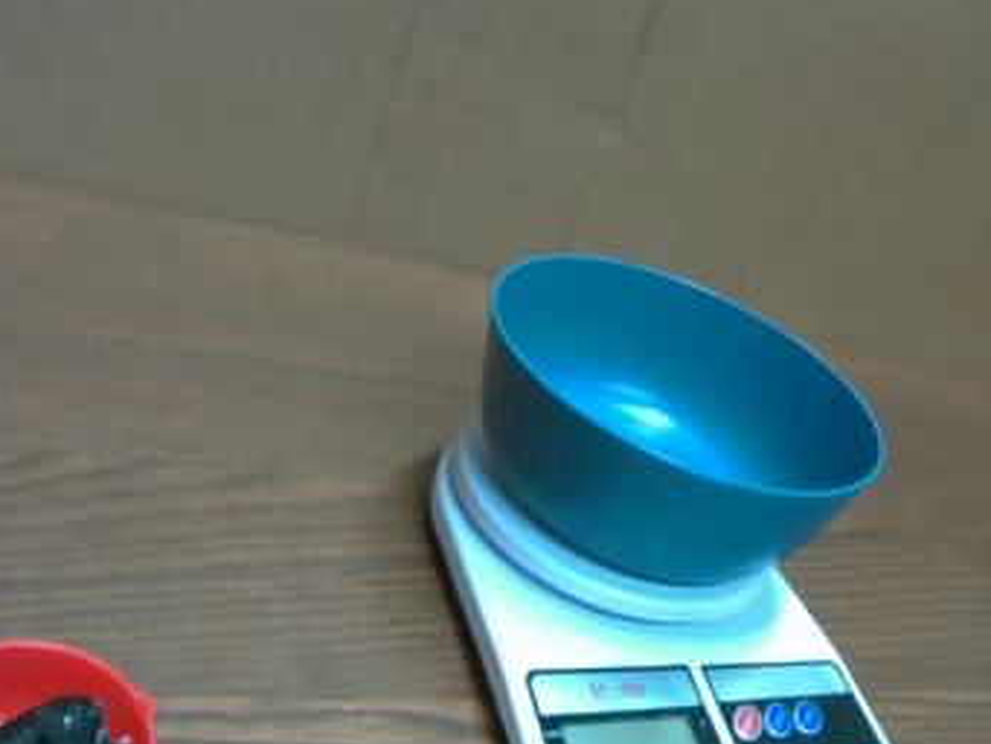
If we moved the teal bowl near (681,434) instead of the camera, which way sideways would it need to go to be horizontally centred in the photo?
left
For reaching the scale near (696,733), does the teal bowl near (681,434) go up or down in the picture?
down
